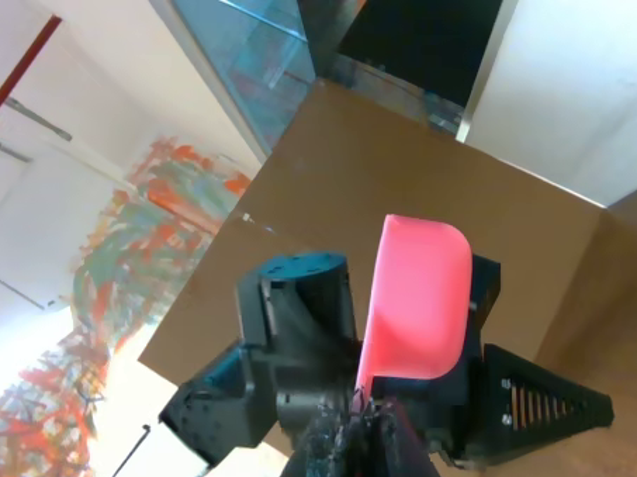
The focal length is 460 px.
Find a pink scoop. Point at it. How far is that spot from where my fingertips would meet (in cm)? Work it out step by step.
Where the fingertips would meet: pixel (369, 420), depth ~ 9.5 cm
Pink scoop: pixel (412, 344), depth ~ 10.7 cm
Forward = object depth - fingertip depth = 10.7 - 9.5 = 1.2 cm
Right of the fingertips ~ 1.0 cm
Down from the fingertips ~ -1.3 cm
Distance = sqrt(forward**2 + right**2 + down**2) = sqrt(1.2**2 + 1.0**2 + (-1.3)**2) = 2.0 cm
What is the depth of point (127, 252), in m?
2.56
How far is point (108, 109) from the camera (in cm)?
244.6
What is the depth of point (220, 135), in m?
2.26
